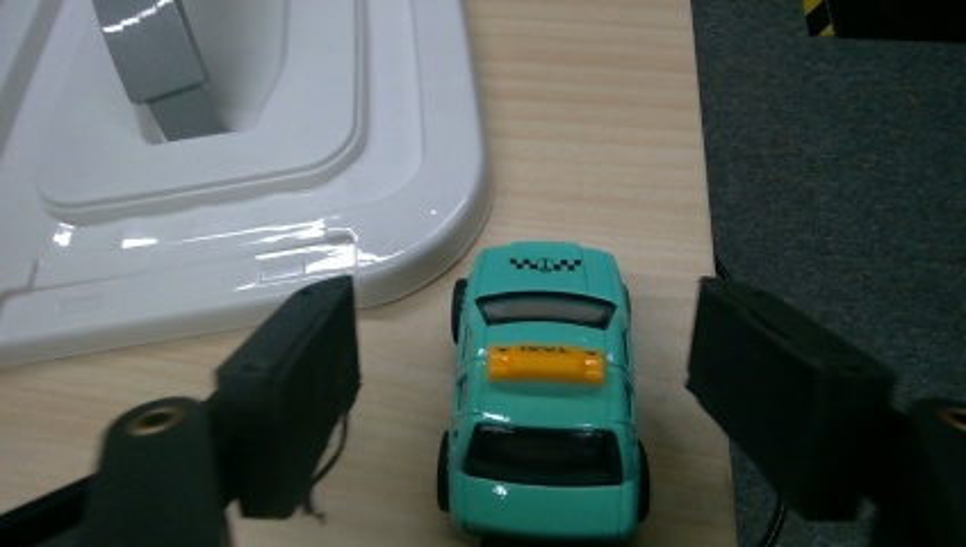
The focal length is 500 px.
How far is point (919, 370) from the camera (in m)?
0.728
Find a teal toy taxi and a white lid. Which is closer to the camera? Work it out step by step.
Teal toy taxi: at (538, 395), depth ≈ 8.9 cm
White lid: at (283, 245), depth ≈ 13.1 cm
Depths: 8.9 < 13.1
Closer to the camera: teal toy taxi
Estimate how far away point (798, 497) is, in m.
0.066
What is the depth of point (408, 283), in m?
0.129
